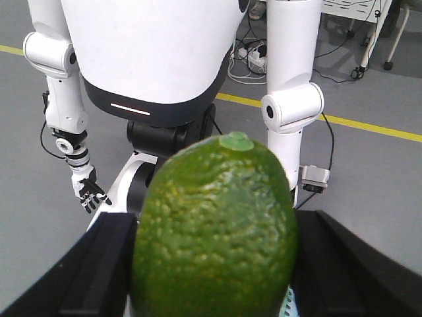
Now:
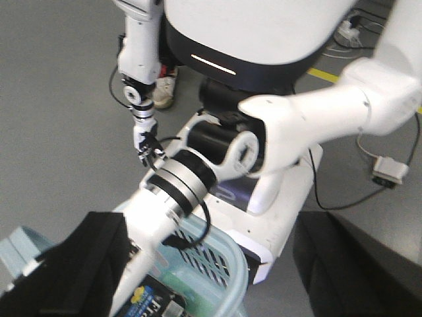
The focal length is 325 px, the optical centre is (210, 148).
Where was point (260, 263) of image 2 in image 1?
hidden
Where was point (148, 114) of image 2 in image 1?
[84, 161]
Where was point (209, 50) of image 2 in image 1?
[124, 98]
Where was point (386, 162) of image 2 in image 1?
[311, 170]
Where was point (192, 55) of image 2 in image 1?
[111, 104]
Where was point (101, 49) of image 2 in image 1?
[28, 106]
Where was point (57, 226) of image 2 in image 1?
[2, 294]
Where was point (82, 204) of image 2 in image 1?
[27, 266]
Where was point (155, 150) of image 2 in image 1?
[97, 195]
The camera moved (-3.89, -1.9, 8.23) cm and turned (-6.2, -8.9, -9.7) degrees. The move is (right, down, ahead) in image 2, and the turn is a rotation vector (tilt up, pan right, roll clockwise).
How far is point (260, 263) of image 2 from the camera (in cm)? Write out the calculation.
In image 1: hidden, so can't triangulate
Depth by eye: about 90.8 cm
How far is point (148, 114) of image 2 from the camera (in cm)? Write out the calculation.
In image 1: (84, 161)
Lens distortion: small
With the camera's turn undone = (84, 161) rotated by (6.2, 8.9, 9.7) degrees = (141, 110)
Parallax in x = 141 - 148 = -7 px, too small to triangulate
Depth by eye: about 90.7 cm
